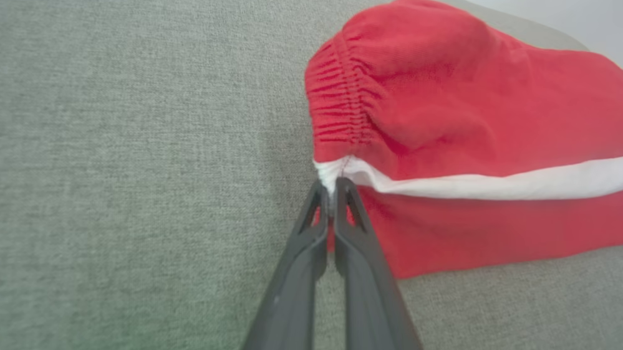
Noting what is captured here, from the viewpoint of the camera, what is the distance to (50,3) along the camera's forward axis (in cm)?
16.1

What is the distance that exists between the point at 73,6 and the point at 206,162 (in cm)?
12.1

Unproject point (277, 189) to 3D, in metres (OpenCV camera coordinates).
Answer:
(-0.015, 0.006, 0.138)

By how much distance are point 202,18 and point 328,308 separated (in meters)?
0.18

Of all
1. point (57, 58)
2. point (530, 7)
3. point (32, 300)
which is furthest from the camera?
point (530, 7)

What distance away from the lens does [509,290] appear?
0.493 feet

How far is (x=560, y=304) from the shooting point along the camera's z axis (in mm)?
157

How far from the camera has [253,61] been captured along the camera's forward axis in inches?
6.95

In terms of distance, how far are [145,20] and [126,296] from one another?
0.483 ft

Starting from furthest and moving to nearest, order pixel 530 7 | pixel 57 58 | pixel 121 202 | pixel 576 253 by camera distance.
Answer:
1. pixel 530 7
2. pixel 576 253
3. pixel 57 58
4. pixel 121 202

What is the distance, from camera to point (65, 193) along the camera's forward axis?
0.11 metres

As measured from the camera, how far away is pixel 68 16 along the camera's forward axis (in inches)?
6.24

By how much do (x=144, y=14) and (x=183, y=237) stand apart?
136 millimetres

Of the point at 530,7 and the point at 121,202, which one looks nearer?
the point at 121,202

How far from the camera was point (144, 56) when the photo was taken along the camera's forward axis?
0.511ft

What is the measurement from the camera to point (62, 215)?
4.29 inches

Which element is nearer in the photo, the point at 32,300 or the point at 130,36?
the point at 32,300

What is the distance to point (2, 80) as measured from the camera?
0.421 feet

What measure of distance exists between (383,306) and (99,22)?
0.19 meters

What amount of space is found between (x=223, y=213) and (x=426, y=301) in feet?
0.32

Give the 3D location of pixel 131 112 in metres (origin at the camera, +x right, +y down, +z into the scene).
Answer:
(-0.079, -0.027, 0.136)

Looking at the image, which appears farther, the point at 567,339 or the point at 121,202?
the point at 567,339

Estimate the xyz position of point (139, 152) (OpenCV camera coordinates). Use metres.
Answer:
(-0.071, -0.009, 0.128)
